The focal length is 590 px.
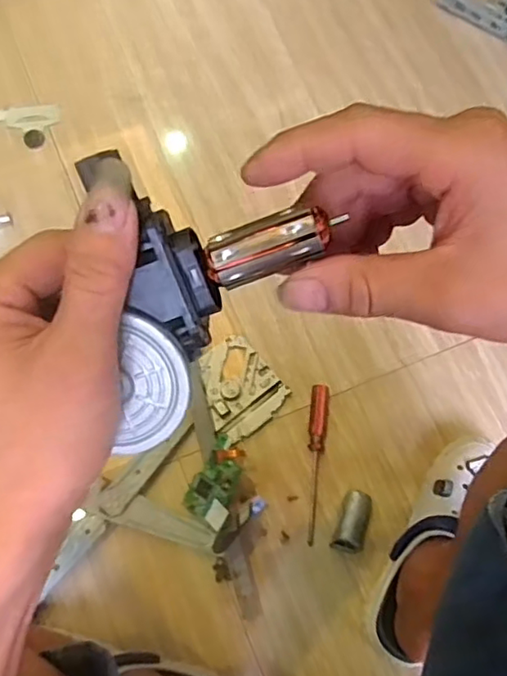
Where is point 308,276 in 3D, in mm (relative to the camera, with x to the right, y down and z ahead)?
(21, -23, 229)

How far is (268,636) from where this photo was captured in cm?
65.3

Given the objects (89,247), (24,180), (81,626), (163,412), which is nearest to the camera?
(89,247)

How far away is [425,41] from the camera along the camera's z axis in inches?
35.67

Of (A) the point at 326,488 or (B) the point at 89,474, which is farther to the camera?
(A) the point at 326,488

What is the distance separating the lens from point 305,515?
70.4 centimetres

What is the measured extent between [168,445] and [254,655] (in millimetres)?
256

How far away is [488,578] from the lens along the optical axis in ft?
1.306

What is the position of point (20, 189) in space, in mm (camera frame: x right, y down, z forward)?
(-319, -200, 821)

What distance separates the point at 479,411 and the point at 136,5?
2.527 ft

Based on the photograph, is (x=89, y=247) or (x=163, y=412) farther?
(x=163, y=412)

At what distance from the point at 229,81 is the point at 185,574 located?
683 mm

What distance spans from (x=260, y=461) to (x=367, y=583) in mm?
189

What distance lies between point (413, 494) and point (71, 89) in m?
0.727

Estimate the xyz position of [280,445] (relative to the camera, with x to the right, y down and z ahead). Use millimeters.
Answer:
(34, 134, 723)

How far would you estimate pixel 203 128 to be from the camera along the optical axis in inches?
34.02

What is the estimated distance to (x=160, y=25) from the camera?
36.05 inches

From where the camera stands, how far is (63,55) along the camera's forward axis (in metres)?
0.888

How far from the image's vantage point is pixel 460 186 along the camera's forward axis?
0.669ft

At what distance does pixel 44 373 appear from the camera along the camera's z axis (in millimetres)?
204

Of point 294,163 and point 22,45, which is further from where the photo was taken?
point 22,45

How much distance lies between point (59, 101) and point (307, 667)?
81.0 centimetres

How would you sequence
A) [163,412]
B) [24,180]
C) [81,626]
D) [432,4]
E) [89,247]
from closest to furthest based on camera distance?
[89,247] < [163,412] < [81,626] < [24,180] < [432,4]
